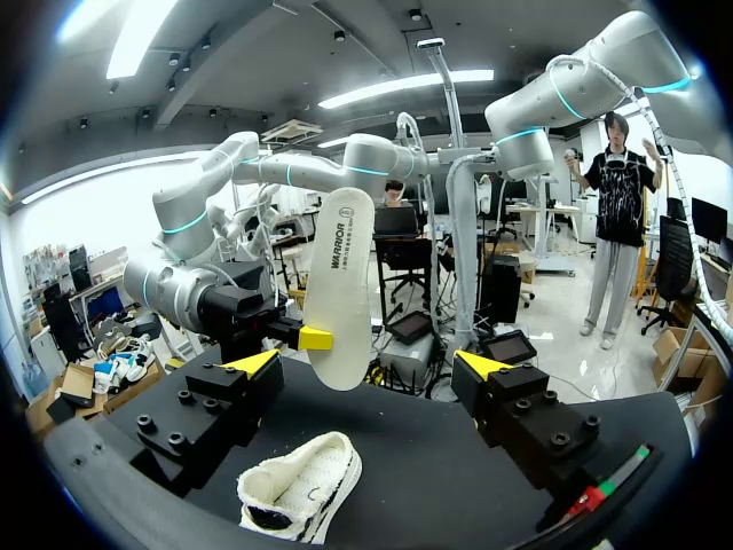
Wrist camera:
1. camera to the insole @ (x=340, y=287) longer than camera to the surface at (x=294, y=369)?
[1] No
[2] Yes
[1] No
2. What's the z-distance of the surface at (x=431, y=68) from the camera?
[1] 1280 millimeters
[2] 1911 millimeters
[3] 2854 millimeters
[3] 2854 millimeters
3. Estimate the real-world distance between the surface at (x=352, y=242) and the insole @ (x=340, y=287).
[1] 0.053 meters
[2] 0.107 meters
[1] 0.053 meters
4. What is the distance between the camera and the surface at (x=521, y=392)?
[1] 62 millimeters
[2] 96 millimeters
[1] 62 millimeters
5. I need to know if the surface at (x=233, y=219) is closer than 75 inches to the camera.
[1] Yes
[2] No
[1] Yes
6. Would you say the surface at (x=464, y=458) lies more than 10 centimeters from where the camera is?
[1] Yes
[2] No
[1] Yes
